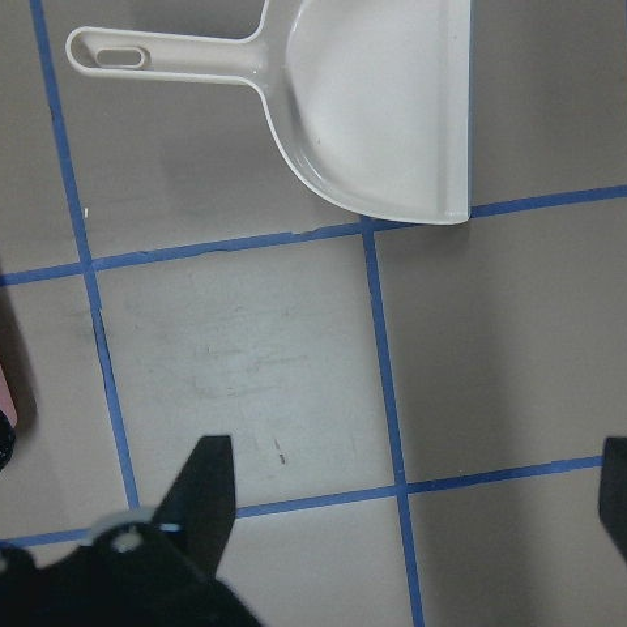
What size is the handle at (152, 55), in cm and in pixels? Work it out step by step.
Physical span: about 14.1 cm
Edge pixels: (67, 52), (266, 59)
Span in the image = sqrt((266 - 67)^2 + (59 - 52)^2) = 199 px
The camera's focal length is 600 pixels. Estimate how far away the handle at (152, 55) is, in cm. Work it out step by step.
Depth = focal length * physical span / span in the image = 600 * 14.1 / 199 = 42.5 cm
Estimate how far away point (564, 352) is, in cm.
53.4
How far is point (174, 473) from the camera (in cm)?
53.4
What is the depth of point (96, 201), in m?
0.526
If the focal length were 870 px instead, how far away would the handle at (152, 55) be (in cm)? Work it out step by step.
Depth = focal length * physical span / span in the image = 870 * 14.1 / 199 = 61.6 cm
